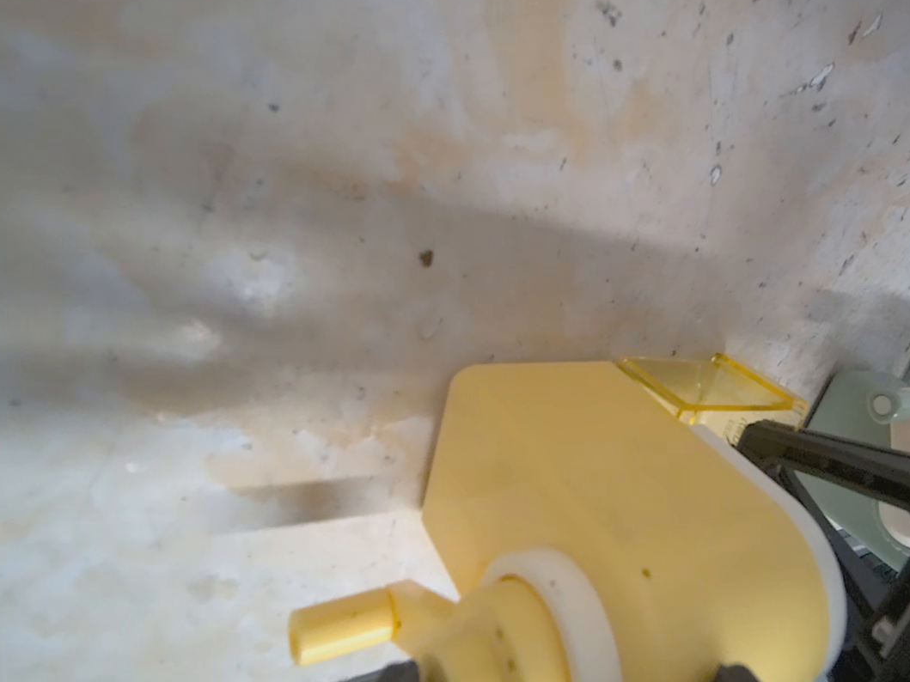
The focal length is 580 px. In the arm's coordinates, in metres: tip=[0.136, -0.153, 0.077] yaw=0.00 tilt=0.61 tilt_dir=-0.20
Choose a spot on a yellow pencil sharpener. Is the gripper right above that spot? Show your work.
Yellow pencil sharpener: pixel (616, 506)
Spot straight below the gripper: (540, 667)
Error right in the image ≈ 0.024 m
Error up in the image ≈ 0.012 m
Image right, in the arm's axes = (cos(yaw), sin(yaw)) = (cos(0.00), sin(0.00)) = (1.000, 0.000)
Image up, in the arm's axes = (-sin(yaw), cos(yaw)) = (0.000, 1.000)
Move = error right · image right + error up · image up = 0.024 · (1.000, 0.000) + 0.012 · (0.000, 1.000) = (0.024, 0.012) m
Goal = tip + move = (0.136, -0.153) + (0.024, 0.012) = (0.160, -0.141) m
Length of the move = √(0.024² + 0.012²) = 0.027 m
Lined up (within 0.02 m)? 0.027 ≥ 0.02, so no
